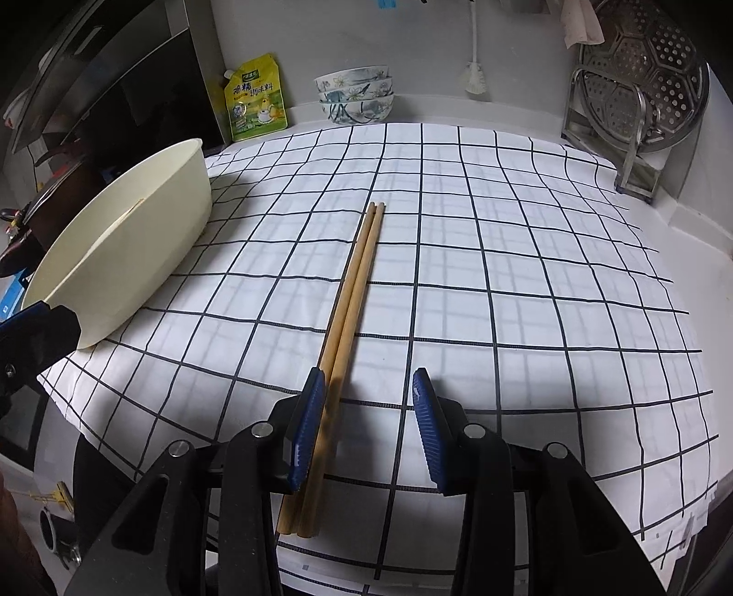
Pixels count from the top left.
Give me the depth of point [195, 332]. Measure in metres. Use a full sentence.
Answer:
The depth of point [195, 332] is 0.168 metres.
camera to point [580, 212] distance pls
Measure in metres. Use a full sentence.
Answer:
Point [580, 212] has a depth from the camera of 0.211 metres.
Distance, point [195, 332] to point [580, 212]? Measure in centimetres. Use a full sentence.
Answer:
The straight-line distance between point [195, 332] and point [580, 212] is 35.7 centimetres.
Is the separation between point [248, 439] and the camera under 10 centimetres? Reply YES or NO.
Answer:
YES.
